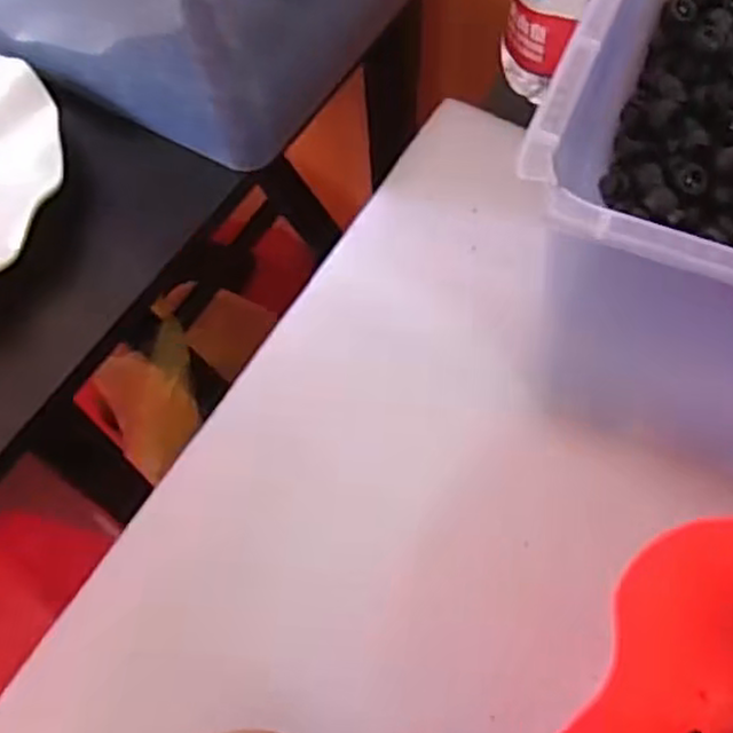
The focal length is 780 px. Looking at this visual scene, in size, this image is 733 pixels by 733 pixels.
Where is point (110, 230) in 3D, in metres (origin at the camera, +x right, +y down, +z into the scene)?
(-0.133, -0.074, 0.438)

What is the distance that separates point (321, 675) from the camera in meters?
0.300

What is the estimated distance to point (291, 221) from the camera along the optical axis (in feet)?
2.054

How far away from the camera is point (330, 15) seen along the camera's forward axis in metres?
0.396

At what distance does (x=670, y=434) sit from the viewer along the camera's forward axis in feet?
1.017

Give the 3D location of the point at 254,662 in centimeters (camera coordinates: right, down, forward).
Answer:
(-3.9, 11.0, 30.4)

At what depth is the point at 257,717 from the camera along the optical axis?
0.294m

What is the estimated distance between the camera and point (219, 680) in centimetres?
30.1

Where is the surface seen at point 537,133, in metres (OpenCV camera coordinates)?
(0.050, -0.066, 0.213)

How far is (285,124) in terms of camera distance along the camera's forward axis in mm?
409

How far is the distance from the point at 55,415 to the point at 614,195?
0.280 metres

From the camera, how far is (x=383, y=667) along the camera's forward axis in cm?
30.0

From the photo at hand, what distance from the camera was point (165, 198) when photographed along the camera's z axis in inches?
18.08
